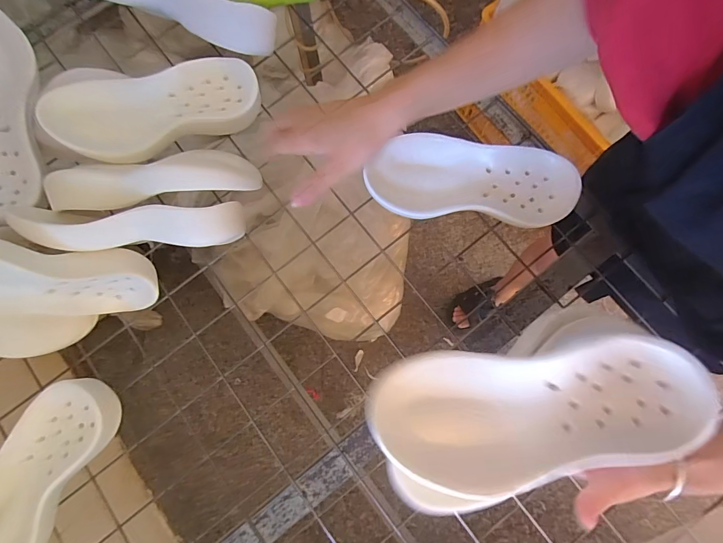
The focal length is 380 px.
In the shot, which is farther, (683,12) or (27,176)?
(27,176)

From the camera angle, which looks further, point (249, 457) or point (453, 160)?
point (249, 457)

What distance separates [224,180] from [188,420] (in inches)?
41.20

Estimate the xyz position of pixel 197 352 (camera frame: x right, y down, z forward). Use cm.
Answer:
(-53.1, 26.1, 123.4)

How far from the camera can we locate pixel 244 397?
3.961 ft

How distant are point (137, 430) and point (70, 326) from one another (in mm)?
890

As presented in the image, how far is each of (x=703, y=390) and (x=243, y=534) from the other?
484mm

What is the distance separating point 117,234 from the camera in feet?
1.455

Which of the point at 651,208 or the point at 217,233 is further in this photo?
the point at 217,233

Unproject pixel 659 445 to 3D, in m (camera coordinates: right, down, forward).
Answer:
(0.235, 0.137, 0.300)

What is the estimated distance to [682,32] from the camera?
0.219 m

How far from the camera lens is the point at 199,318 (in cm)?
128.0

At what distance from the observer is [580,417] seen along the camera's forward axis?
1.028 ft

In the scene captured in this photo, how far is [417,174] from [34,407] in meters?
0.545

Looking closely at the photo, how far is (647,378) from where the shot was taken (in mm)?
320

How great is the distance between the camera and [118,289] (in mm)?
496

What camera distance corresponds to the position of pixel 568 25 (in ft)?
1.021

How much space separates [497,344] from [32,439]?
571 millimetres

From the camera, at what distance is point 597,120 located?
950 mm

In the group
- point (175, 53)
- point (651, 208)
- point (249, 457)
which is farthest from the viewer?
point (249, 457)

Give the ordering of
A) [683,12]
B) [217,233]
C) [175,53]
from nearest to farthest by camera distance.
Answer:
[683,12] → [217,233] → [175,53]

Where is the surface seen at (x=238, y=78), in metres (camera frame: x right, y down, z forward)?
(-0.171, -0.268, 0.527)

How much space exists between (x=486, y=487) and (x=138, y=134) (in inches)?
22.31
